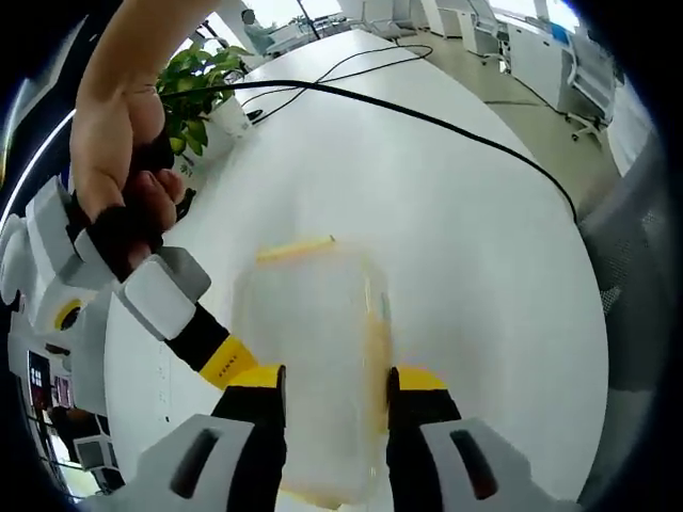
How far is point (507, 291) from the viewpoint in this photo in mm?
150

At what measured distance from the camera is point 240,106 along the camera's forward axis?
371 mm

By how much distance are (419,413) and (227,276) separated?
0.277 metres

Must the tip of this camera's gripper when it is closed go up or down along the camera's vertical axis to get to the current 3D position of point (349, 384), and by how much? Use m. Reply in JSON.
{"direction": "down", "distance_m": 0.051}

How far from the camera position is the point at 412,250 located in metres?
0.198

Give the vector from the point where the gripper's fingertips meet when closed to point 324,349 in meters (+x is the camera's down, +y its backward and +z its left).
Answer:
(0.025, -0.067, 0.009)

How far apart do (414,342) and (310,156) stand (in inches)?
11.23

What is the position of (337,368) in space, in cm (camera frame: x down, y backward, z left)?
(9.0, -18.1, 0.0)

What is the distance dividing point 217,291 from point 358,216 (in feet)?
0.678

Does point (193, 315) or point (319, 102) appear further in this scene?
point (319, 102)

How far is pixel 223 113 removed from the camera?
0.351 meters

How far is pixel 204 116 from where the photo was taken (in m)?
0.337

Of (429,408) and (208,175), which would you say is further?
(208,175)

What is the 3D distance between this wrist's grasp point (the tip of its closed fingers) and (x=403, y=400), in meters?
0.061

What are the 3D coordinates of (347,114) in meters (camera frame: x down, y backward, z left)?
(-0.258, -0.328, -0.016)

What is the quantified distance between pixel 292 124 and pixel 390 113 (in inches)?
7.79

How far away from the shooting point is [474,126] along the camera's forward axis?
22.7cm

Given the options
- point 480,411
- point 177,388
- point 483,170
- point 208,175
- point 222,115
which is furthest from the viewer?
point 208,175

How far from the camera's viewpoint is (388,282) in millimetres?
195

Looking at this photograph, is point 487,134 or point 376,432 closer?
point 376,432

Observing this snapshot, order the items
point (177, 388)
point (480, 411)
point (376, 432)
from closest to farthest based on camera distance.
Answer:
1. point (480, 411)
2. point (376, 432)
3. point (177, 388)

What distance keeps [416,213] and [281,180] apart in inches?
8.00

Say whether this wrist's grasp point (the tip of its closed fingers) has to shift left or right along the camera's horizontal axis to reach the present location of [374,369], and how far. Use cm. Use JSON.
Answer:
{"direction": "right", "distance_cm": 3.2}

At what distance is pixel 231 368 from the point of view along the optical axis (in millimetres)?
92

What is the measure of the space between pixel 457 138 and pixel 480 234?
0.479 feet

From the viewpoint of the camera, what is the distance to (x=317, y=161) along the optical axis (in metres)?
0.297

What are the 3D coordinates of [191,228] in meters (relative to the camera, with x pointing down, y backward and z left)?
(-0.069, -0.369, 0.284)
